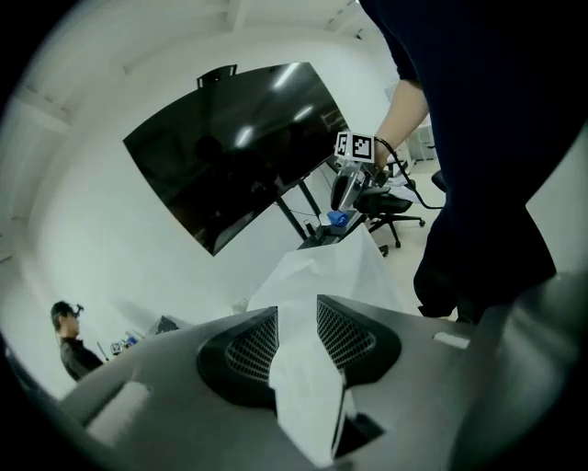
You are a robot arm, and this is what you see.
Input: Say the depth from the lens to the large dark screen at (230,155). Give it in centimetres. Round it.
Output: About 55 centimetres
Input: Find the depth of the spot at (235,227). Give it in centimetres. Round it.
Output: About 62 centimetres
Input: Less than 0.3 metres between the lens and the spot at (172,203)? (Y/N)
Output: N
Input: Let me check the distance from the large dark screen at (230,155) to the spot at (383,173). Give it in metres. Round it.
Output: About 0.61 metres
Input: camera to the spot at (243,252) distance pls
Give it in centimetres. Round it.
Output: About 108 centimetres
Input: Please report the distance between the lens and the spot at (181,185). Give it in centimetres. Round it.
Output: About 47 centimetres
